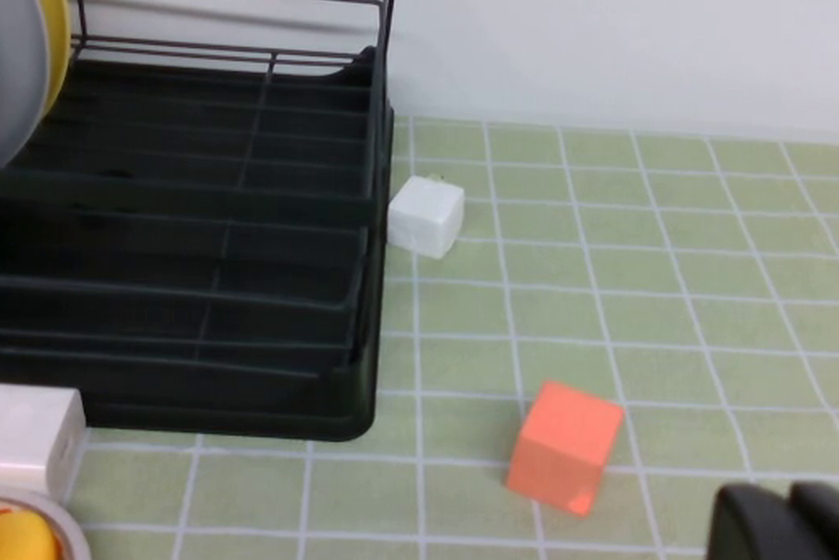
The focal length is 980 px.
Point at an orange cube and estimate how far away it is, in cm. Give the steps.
Location: (565, 444)
Opposite edges: (543, 502), (583, 393)
Apparent span = sqrt((583 - 543)**2 + (502 - 393)**2) = 116 px
Actual span ~ 5.0 cm
Depth = focal length * actual span / apparent span = 980 * 5.0 / 116 = 42.2 cm
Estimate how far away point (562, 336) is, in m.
0.50
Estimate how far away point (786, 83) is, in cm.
65.0
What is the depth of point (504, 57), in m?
0.64
